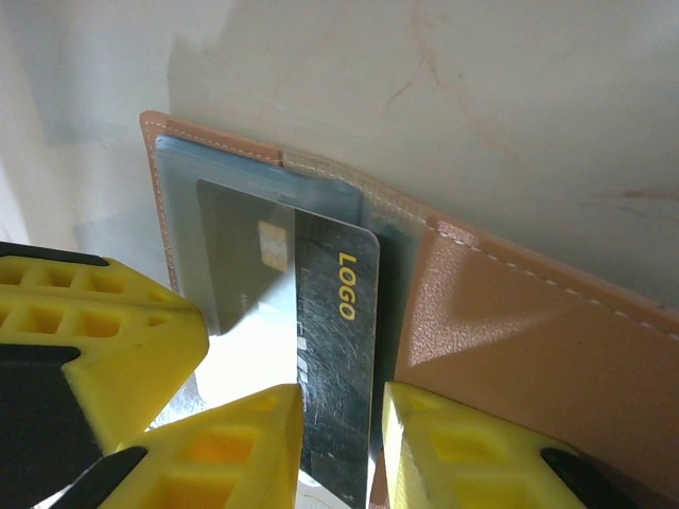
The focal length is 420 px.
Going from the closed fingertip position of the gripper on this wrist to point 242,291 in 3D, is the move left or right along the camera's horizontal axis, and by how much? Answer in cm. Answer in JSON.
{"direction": "left", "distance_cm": 2.7}

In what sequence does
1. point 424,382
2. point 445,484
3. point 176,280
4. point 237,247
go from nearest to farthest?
1. point 445,484
2. point 424,382
3. point 237,247
4. point 176,280

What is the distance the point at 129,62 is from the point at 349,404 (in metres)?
0.124

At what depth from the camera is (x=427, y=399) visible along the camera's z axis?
8.1 centimetres

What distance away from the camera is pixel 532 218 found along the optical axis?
0.069 m

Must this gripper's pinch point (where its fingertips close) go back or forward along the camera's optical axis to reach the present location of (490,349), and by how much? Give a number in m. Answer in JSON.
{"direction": "back", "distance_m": 0.022}

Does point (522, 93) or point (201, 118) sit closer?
point (522, 93)

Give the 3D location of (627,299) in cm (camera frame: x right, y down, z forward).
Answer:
(3.9, 0.6, 5.6)

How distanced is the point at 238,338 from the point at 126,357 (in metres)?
0.030

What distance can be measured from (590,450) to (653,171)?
0.145 ft

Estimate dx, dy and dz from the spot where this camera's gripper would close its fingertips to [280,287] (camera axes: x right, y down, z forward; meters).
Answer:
(-0.015, -0.026, 0.006)

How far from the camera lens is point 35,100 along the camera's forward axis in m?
0.201

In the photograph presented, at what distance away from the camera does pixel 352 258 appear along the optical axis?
0.082 metres

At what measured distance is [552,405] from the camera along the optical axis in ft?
0.222

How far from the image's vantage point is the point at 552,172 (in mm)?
64

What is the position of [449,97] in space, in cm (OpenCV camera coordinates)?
(1.9, -2.7, 7.1)

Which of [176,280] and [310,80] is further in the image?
[176,280]

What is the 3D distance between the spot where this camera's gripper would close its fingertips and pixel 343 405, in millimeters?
7

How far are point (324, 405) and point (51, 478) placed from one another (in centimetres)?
7.1

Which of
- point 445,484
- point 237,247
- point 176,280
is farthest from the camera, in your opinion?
point 176,280

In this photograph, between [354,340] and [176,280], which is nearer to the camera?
[354,340]

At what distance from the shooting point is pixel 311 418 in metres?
0.112

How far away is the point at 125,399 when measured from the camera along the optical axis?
10.5 cm

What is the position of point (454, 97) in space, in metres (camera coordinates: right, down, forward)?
(0.020, -0.027, 0.070)

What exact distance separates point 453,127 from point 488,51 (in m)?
0.013

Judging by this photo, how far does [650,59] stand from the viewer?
5.2 centimetres

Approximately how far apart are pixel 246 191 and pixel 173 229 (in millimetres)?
38
